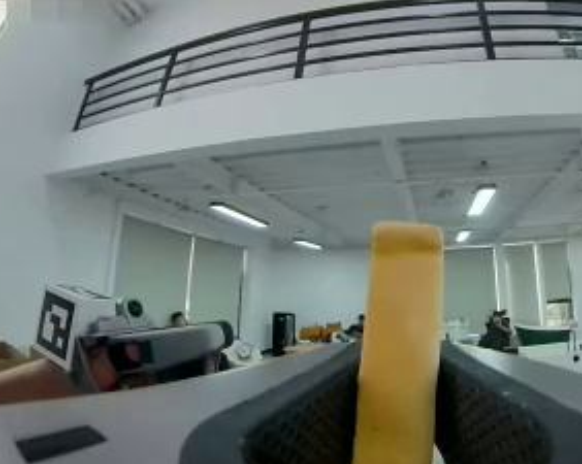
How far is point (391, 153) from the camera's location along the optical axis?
2.420 m

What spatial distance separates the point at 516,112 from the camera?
4.781ft

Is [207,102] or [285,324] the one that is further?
[285,324]

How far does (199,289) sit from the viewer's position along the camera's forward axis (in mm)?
6248

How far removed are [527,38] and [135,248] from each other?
5555 millimetres

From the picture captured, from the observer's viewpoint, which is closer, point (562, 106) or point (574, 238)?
point (562, 106)

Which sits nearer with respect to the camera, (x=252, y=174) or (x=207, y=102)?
(x=207, y=102)

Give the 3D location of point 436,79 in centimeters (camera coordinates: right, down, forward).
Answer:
(90.6, -101.1, 172.0)

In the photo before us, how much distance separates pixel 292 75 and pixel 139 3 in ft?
10.296

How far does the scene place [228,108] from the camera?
239.6cm

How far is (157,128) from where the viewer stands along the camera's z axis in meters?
2.704

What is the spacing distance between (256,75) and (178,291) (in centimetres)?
427.7

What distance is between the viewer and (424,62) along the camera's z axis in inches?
79.55

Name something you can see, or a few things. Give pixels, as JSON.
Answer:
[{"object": "bread", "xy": [401, 349]}]

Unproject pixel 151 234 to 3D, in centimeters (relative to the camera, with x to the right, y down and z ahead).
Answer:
(-225.5, 6.1, 520.0)

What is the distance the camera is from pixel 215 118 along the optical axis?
242.9 centimetres

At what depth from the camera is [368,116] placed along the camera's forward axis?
1878 millimetres

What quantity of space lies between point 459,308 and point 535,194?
3.773m
